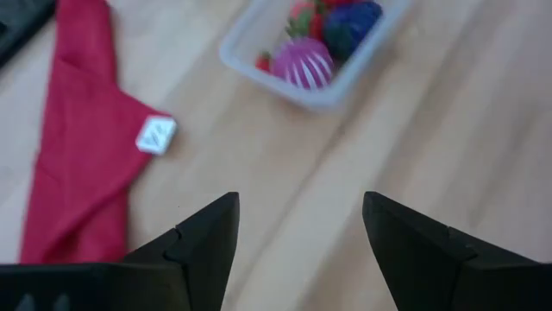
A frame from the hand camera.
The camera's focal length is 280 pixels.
1. A card covers exactly one half of the image, right or left. Which half must it be if the part of the red cloth at [90, 161] is showing?
Right.
2. Which direction word would guide someone correctly about where the strawberry at [263, 60] is relative to the small white tag at [158, 130], right or left?
Right.
3. To keep the strawberry at [263, 60] from colliding with the small white tag at [158, 130], which sideways direction in the image should it not be moved, right or left?
Left.
4. If you swept your eyes down from the top edge of the picture, which of the strawberry at [263, 60] or the small white tag at [158, 130] would you come to first?
The strawberry.
